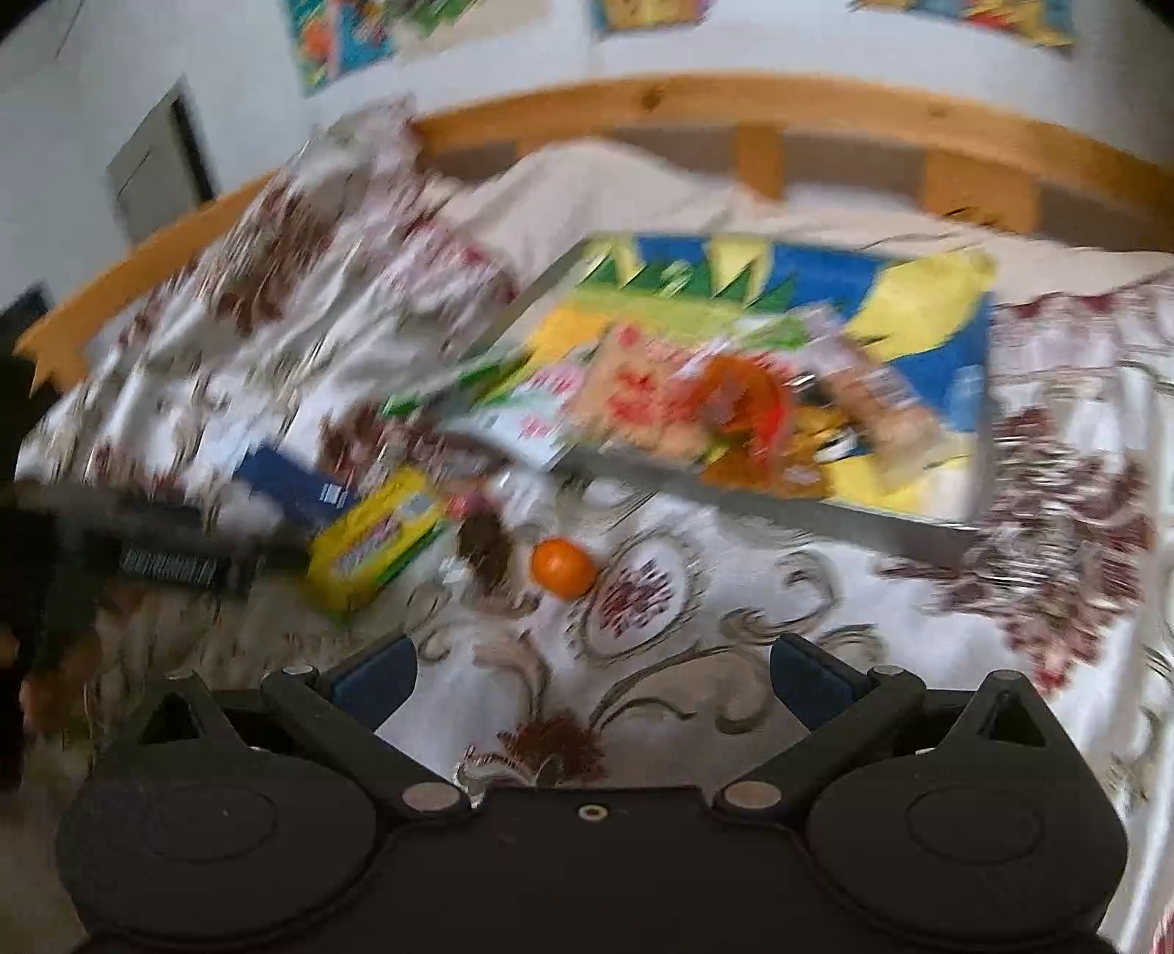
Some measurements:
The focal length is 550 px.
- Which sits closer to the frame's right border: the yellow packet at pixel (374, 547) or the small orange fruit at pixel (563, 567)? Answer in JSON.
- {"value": "the small orange fruit"}
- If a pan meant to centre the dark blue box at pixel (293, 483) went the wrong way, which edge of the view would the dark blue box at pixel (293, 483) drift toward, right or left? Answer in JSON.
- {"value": "left"}
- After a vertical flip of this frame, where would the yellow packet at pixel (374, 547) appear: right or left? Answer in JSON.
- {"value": "left"}
